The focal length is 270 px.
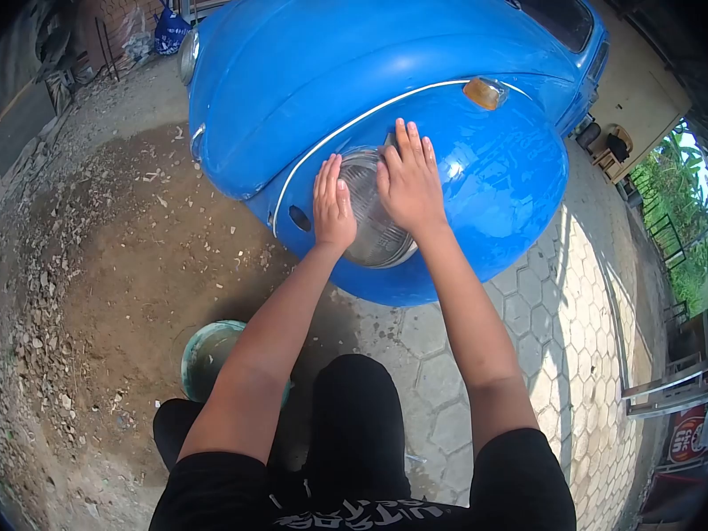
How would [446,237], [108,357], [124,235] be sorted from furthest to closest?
[124,235] → [108,357] → [446,237]

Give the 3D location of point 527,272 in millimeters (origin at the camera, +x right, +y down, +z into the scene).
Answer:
(926, 27, 1233)

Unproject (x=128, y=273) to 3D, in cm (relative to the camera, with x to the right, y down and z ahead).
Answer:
(-88.9, 1.9, 80.1)

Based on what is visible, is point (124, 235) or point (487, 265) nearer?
point (487, 265)

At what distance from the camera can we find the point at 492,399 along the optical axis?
0.29 m

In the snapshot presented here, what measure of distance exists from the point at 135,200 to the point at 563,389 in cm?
234.3

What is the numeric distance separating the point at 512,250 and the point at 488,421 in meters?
0.34

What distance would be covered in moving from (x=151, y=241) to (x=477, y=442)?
1.20m

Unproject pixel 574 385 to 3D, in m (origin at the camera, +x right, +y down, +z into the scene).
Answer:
(1.280, 0.671, 1.062)

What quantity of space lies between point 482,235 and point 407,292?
224 mm

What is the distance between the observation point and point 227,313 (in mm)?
884

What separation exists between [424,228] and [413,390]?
708 mm

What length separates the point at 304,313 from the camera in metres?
0.38

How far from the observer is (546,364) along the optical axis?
3.470ft

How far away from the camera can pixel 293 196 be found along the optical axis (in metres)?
0.62

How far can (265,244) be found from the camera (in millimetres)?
999

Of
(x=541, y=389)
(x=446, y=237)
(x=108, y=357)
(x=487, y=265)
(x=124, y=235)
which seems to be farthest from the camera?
(x=541, y=389)

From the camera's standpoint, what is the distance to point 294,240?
0.71m

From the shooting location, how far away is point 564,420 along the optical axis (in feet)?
3.12

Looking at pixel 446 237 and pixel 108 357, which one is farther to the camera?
pixel 108 357

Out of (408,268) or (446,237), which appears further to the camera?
(408,268)

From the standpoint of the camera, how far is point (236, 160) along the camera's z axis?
1.903ft

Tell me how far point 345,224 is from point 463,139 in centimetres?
25.6
